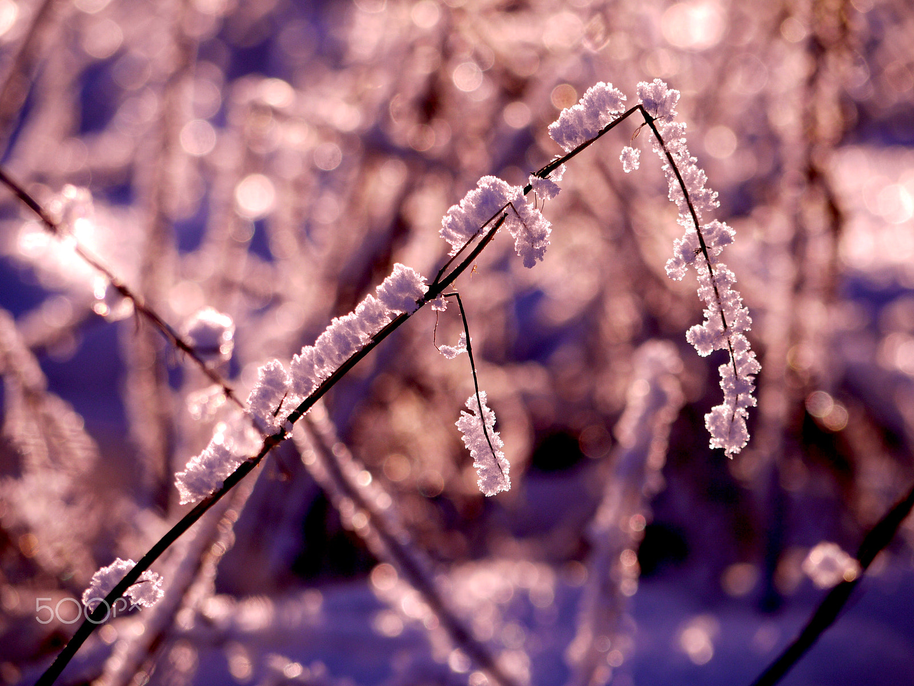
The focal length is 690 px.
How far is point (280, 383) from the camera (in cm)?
15.6
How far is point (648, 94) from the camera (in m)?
0.145
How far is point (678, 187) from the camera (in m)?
0.150
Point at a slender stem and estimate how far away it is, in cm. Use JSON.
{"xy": [700, 244], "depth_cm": 15.2}
